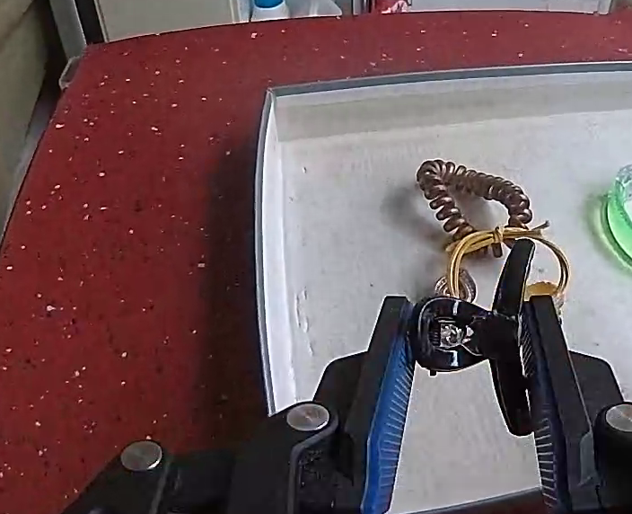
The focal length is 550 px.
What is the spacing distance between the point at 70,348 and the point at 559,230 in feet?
0.792

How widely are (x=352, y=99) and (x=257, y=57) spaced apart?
0.375 feet

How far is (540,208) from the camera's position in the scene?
0.255 metres

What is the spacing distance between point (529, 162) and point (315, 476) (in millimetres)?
244

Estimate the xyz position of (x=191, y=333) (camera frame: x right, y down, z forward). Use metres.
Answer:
(-0.057, 0.035, 0.244)

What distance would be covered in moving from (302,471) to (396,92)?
0.794 ft

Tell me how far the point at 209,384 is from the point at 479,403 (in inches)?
4.33

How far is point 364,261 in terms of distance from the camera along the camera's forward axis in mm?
251

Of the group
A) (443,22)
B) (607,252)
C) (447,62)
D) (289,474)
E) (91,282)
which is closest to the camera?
(289,474)

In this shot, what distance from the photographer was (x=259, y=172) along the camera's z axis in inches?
9.71

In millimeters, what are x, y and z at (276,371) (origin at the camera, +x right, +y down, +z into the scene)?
(-16, 42, 200)

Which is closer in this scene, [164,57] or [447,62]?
[447,62]

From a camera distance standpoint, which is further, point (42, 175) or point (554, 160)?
point (42, 175)

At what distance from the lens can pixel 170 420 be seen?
0.220 m

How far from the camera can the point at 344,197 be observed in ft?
0.906

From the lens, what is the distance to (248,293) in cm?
25.3

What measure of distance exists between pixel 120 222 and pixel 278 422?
0.232 m

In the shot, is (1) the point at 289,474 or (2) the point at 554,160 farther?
(2) the point at 554,160

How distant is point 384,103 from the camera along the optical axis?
11.31 inches

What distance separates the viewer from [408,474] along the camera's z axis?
193mm

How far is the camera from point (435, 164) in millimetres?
254

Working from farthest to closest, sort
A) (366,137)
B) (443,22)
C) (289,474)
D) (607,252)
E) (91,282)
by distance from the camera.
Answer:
(443,22) > (366,137) > (91,282) > (607,252) > (289,474)

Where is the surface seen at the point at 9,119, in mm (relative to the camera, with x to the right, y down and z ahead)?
(-525, -194, 804)
